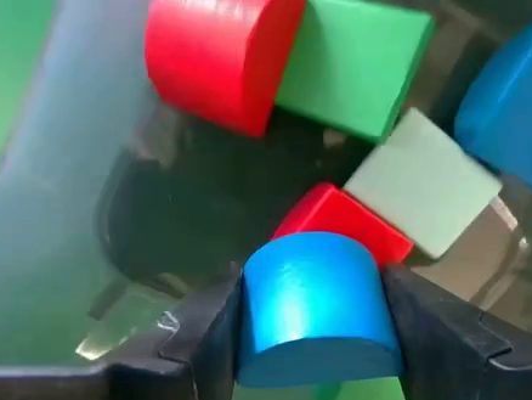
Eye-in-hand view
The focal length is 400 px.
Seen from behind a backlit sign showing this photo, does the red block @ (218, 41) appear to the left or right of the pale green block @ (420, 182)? right
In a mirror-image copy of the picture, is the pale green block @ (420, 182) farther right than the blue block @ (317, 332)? no
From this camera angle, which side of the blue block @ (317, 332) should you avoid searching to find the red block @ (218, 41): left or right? right
